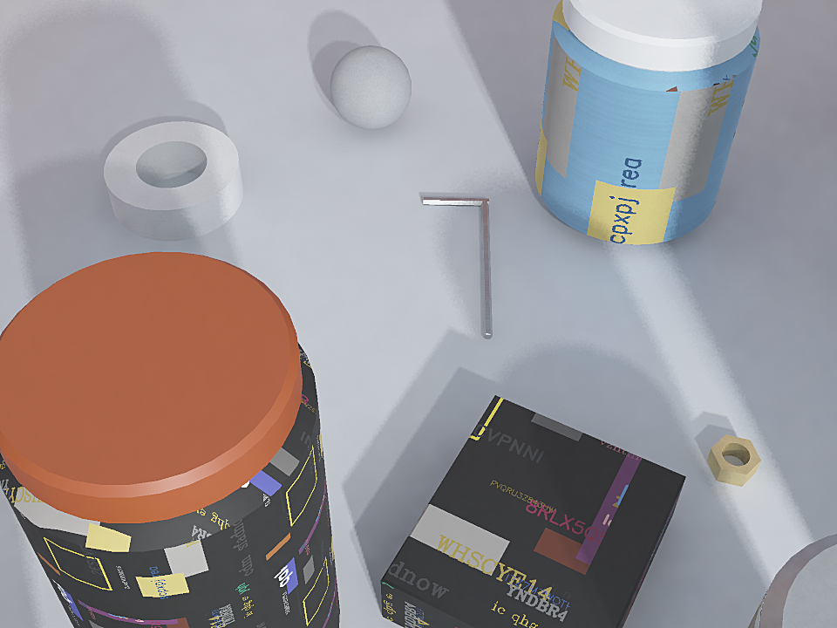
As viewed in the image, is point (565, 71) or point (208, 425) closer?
point (208, 425)

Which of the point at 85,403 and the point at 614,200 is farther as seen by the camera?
the point at 614,200

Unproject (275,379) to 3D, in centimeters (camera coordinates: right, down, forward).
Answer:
(-3.4, 1.6, 26.1)

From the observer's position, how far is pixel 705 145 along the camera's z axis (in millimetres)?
451

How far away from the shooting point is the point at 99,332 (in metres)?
0.27

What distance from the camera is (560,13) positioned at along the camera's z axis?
453 millimetres

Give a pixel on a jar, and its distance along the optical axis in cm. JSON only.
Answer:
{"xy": [168, 448], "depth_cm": 24.8}

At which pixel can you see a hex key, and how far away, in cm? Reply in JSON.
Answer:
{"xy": [484, 250], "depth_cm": 48.8}

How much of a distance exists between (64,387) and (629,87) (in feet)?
0.84

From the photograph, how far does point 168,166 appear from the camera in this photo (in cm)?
52.2

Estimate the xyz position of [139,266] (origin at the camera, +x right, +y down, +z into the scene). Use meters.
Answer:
(-0.072, -0.012, 0.285)

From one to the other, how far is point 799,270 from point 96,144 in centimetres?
33.5

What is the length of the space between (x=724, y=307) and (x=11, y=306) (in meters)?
0.30

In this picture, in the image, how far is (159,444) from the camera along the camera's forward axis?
0.25 metres

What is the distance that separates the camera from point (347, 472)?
1.365 ft

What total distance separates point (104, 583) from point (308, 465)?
56 mm

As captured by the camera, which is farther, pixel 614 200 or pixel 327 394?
pixel 614 200

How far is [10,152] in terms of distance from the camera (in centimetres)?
53.5

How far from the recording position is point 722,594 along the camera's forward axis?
38.4 centimetres
